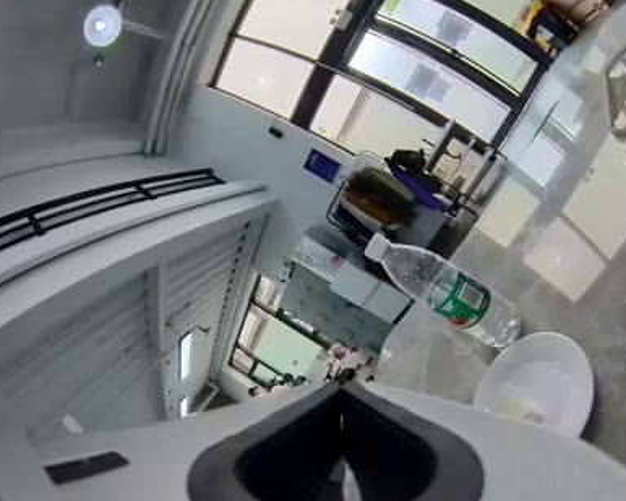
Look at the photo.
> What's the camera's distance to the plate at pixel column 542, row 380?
19 centimeters
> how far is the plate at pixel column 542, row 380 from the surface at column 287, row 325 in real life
509 centimeters
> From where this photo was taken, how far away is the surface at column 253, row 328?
543 centimeters
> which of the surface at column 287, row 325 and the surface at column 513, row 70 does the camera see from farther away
The surface at column 287, row 325
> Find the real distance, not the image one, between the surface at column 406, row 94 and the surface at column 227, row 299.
483 centimeters
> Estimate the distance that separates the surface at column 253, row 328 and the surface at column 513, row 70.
671 centimeters
